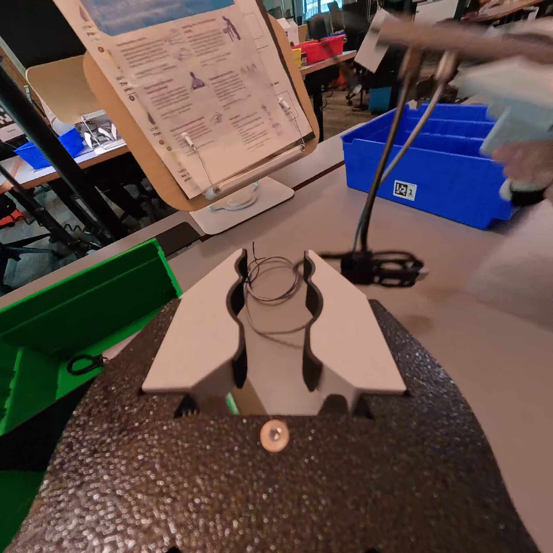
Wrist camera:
the green bin at (75, 299) observed depth: 294 mm.
measured depth of the thin braided coil at (269, 284): 355 mm.
the point at (207, 23) range from camera: 356 mm.
depth at the blue bin at (434, 167): 347 mm.
camera proximity the point at (229, 398) vs the point at (189, 167): The point at (229, 398).
farther item, the point at (289, 319) vs the point at (432, 223): The point at (432, 223).
camera-to-document stand at (164, 183) distance: 352 mm.
